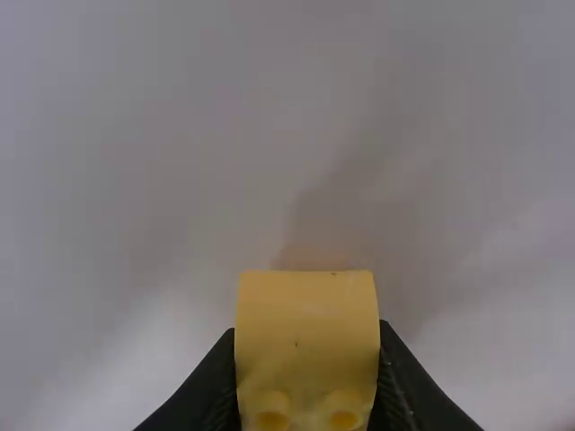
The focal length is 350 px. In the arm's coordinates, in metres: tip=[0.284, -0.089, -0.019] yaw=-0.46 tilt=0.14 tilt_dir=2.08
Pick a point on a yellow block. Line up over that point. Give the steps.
Yellow block: pixel (307, 333)
Where the gripper would land: (297, 346)
Gap right in the image ≈ 0.004 m
Gap up in the image ≈ 0.014 m
Image right, in the arm's axes = (cos(yaw), sin(yaw)) = (cos(-0.46), sin(-0.46)) = (0.896, -0.444)
Image up, in the arm's axes = (-sin(yaw), cos(yaw)) = (0.444, 0.896)
Move = gap right × image right + gap up × image up = 0.004 × (0.896, -0.444) + 0.014 × (0.444, 0.896) = (0.010, 0.011) m
Goal = tip + move = (0.284, -0.089) + (0.010, 0.011) = (0.294, -0.078) m
Length of the move = √(0.010² + 0.011²) = 0.015 m
Lined up already (within 0.02 m)? 0.015 < 0.02, so yes
